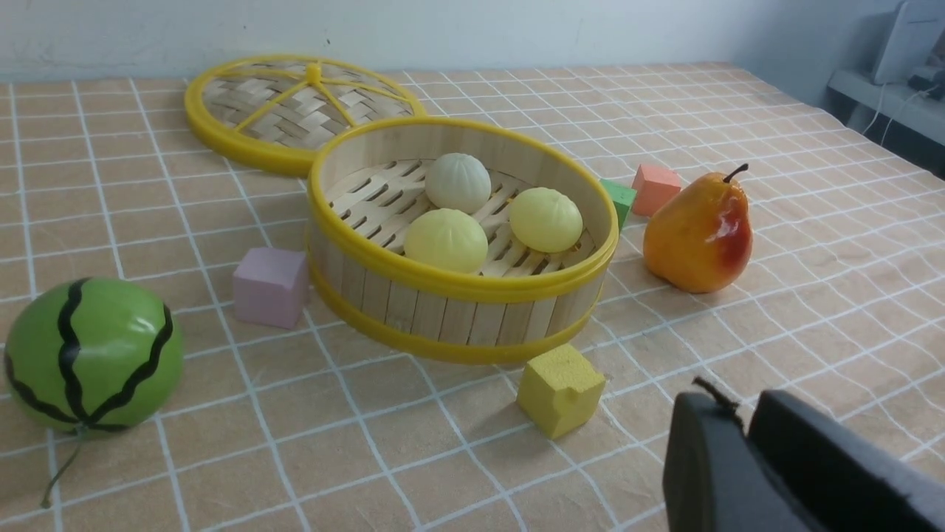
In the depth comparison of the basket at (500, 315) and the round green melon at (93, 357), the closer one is the round green melon.
